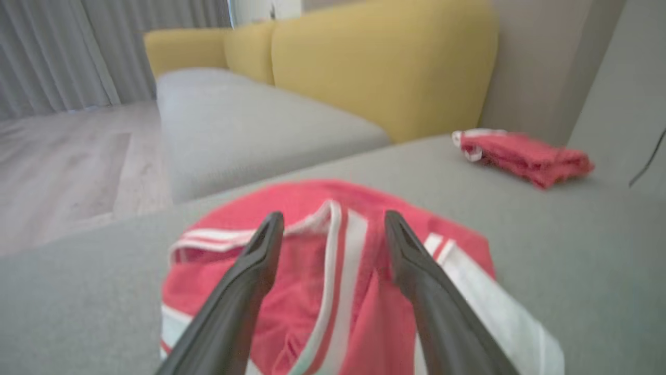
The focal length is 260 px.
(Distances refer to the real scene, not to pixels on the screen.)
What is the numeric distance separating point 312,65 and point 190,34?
184.8cm

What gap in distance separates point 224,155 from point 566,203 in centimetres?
58.8

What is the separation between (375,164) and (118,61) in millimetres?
3520

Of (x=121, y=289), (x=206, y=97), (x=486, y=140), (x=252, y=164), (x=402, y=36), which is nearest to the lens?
(x=121, y=289)

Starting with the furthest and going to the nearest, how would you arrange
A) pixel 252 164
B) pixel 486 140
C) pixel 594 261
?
pixel 252 164
pixel 486 140
pixel 594 261

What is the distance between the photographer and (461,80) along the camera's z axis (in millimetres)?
683

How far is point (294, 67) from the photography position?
4.027 ft

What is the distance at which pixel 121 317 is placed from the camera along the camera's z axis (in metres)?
0.18

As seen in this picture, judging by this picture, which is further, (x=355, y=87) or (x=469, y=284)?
(x=355, y=87)

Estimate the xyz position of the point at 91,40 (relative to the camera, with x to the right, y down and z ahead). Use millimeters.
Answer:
(-2420, -1584, 2384)

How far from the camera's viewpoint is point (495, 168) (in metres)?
0.41

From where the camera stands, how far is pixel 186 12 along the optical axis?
2.74 meters

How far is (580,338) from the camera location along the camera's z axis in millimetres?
176

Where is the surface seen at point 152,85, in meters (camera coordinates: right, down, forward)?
(-2.093, -1.309, 2.851)

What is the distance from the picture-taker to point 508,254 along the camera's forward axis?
240mm

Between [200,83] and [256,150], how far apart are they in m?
1.08

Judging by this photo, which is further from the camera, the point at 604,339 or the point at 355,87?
the point at 355,87

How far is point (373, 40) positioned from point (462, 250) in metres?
0.76

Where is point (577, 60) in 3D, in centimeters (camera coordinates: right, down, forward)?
(63.2, -35.9, 62.4)

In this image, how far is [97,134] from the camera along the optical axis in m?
1.81

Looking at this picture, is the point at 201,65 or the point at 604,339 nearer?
the point at 604,339

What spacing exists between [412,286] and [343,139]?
1.944ft

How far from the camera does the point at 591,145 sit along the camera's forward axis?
0.81 meters
